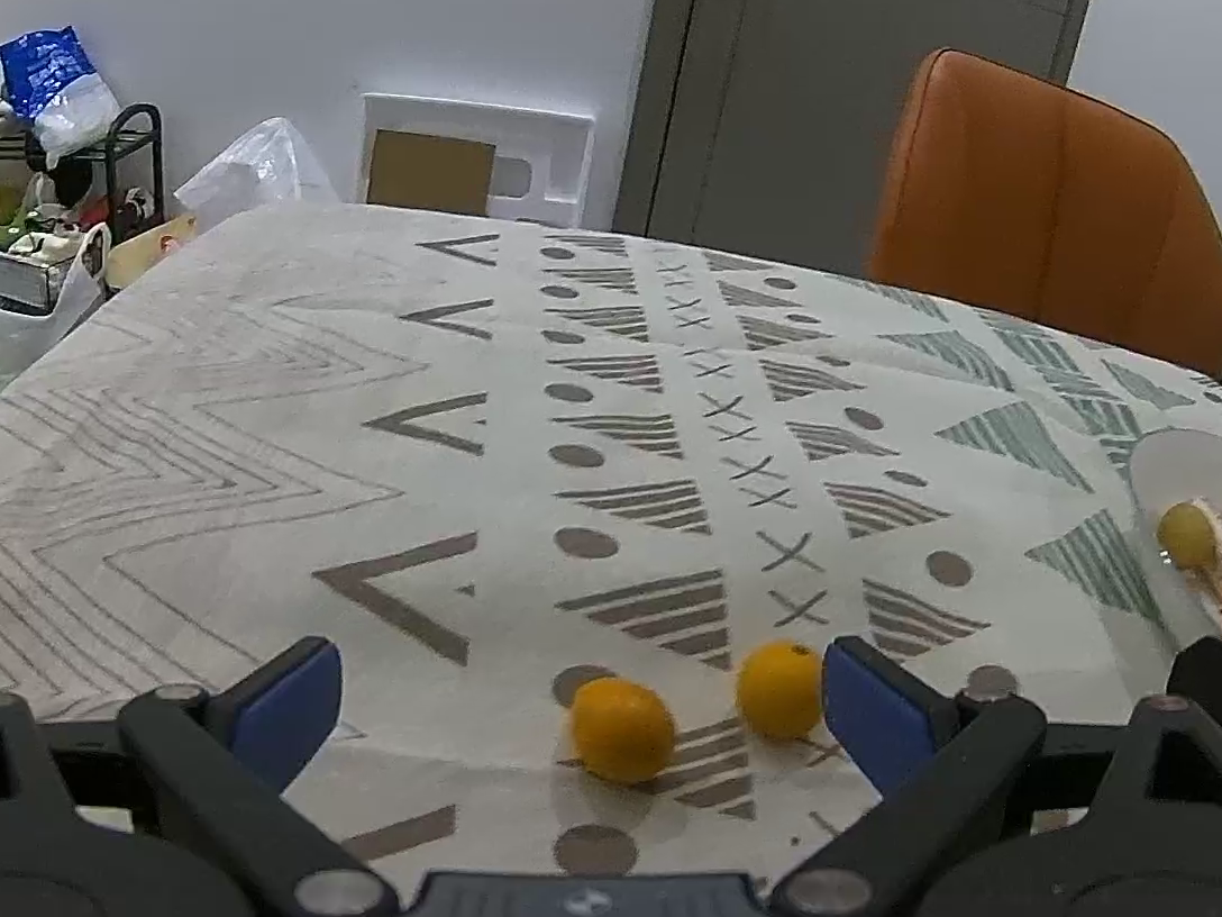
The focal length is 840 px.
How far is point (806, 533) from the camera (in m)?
0.257
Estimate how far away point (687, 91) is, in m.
1.502
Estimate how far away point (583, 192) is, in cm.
160.0
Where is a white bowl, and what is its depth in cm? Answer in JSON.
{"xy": [1195, 466], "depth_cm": 30.6}
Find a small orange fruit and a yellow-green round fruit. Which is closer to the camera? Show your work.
Small orange fruit: at (621, 726), depth ≈ 17.8 cm
Yellow-green round fruit: at (1188, 538), depth ≈ 26.9 cm
Compare the depths: 17.8 < 26.9
Closer: small orange fruit
